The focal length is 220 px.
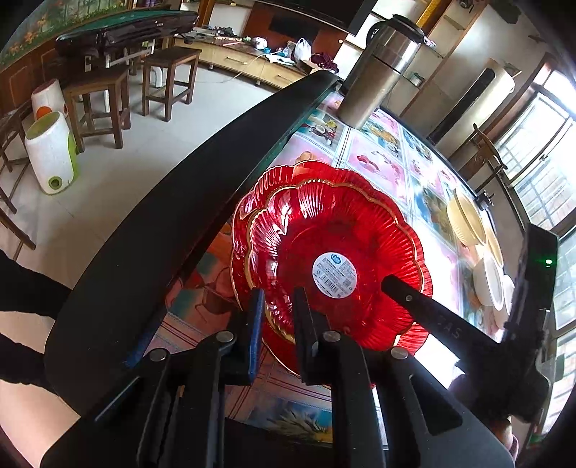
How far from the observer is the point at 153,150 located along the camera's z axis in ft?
3.508

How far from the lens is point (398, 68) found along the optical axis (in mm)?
262

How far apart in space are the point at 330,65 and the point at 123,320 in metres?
2.463

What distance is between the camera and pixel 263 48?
1680 mm

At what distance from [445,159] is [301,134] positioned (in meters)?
0.651

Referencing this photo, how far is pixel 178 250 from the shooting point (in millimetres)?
161

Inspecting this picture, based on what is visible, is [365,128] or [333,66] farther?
[333,66]

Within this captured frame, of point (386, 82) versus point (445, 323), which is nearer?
point (445, 323)

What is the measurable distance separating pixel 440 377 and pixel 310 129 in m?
0.406

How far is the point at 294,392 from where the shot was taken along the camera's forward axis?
0.453 feet

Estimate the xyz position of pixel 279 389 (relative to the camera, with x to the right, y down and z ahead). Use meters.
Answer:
(0.002, 0.114, 0.136)

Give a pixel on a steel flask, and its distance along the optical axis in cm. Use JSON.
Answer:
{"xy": [377, 72], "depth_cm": 27.7}

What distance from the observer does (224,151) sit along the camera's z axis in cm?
22.8

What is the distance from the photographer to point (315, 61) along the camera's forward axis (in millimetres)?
1687

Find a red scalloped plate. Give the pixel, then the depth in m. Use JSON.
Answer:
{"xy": [334, 230], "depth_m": 0.205}

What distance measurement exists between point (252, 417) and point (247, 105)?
6.152 feet

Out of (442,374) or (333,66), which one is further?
(333,66)

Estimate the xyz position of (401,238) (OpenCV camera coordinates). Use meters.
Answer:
(0.127, 0.003, 0.200)

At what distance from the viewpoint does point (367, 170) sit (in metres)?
0.316
